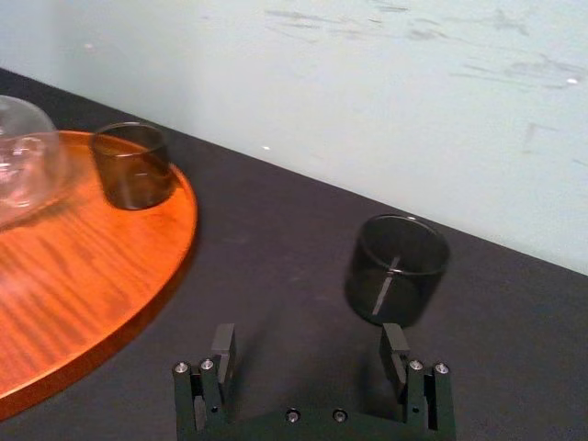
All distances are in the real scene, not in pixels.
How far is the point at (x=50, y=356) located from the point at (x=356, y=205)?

30.4 cm

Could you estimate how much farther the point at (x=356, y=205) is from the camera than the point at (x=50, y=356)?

18.1 cm

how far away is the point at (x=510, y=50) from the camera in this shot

29.9 cm

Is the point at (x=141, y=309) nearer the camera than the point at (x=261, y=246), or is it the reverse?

the point at (x=141, y=309)

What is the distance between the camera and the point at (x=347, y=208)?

39.7 cm

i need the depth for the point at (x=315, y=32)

35.9 cm

